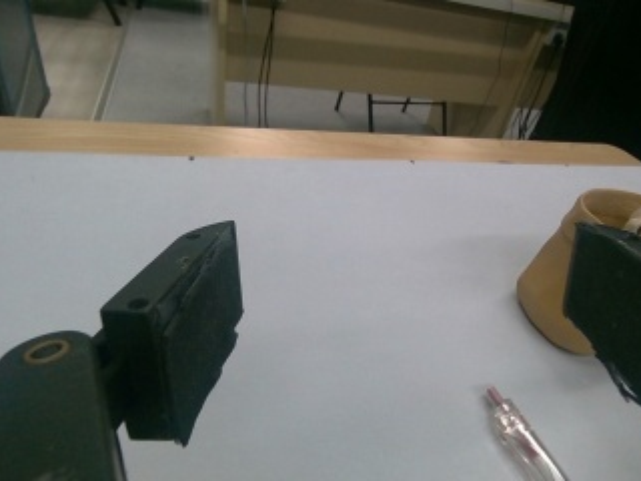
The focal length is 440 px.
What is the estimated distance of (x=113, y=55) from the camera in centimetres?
246.5

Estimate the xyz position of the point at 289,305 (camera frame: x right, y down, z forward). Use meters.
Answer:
(-0.017, 0.037, 0.249)

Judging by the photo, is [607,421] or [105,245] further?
[105,245]

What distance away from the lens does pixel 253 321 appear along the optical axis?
0.24 m

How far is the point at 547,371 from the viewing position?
0.23 m

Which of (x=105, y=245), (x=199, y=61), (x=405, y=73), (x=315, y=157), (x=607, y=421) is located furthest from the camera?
(x=199, y=61)

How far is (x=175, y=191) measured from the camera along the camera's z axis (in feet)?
1.05

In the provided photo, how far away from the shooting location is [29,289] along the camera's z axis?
234 millimetres

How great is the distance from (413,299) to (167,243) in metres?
0.16

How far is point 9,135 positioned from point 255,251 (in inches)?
10.20

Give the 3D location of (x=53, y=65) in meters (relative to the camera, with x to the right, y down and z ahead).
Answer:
(-1.298, -0.856, 2.232)

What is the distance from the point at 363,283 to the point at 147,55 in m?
2.72

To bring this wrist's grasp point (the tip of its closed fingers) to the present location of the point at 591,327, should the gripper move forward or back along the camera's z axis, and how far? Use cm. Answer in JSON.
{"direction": "back", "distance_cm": 2.5}

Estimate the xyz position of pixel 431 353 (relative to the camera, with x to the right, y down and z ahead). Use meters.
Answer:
(0.062, 0.062, 0.235)

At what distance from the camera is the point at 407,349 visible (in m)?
0.23

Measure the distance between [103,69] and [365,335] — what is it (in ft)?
8.23

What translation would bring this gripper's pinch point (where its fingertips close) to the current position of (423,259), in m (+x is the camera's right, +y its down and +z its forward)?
(0.053, 0.011, 0.189)

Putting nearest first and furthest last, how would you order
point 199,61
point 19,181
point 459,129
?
point 19,181
point 459,129
point 199,61

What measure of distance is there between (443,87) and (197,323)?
173.0 centimetres

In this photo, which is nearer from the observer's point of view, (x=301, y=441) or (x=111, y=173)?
(x=301, y=441)

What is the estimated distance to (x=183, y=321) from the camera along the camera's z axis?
0.07 m

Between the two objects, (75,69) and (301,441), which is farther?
(75,69)

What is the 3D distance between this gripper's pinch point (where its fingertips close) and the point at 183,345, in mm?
59

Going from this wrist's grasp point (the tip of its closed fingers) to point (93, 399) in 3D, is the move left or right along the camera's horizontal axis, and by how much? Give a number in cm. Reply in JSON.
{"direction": "left", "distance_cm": 4.7}

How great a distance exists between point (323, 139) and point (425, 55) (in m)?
1.24

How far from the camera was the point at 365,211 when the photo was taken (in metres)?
0.34

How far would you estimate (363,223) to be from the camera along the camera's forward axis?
324 mm
